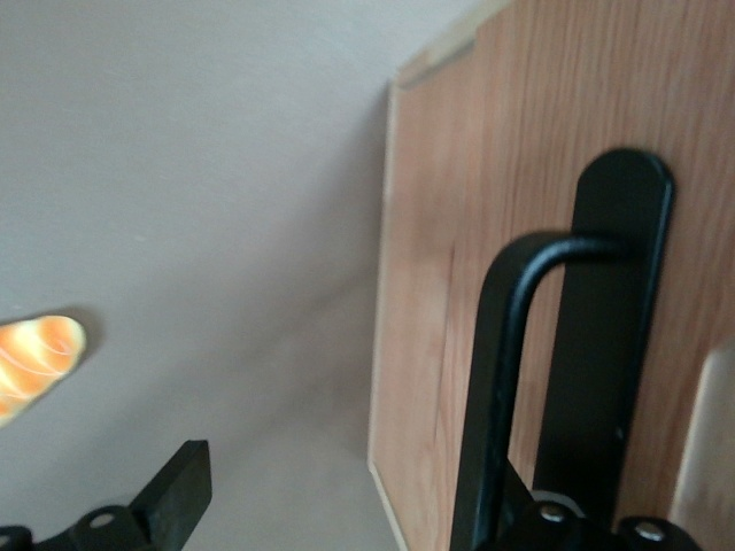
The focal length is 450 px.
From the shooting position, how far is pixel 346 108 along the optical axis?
1.111 ft

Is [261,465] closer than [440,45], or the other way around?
[440,45]

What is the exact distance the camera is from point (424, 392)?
27.2 centimetres

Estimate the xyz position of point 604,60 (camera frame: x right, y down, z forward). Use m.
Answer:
(0.069, -0.066, 0.131)

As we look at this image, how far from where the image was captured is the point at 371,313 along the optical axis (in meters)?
0.378

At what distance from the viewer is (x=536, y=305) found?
15.7 cm

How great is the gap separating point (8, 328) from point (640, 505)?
14.46 inches

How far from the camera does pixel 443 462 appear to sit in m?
0.241

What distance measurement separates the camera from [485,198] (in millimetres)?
200

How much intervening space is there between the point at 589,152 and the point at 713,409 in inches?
3.10

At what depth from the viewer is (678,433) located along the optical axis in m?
0.109

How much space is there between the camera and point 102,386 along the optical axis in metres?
0.338

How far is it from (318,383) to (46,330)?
0.659 ft

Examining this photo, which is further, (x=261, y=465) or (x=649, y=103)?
(x=261, y=465)

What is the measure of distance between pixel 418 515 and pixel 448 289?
0.148m

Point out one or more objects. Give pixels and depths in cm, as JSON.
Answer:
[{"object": "handle", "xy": [512, 344], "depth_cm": 10.3}, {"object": "top drawer", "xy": [459, 287], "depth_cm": 22.6}, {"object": "bread roll", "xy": [36, 363], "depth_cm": 29.8}, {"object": "table", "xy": [206, 171], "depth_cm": 32.4}]

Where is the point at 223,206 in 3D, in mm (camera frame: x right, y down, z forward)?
(-110, -57, 332)
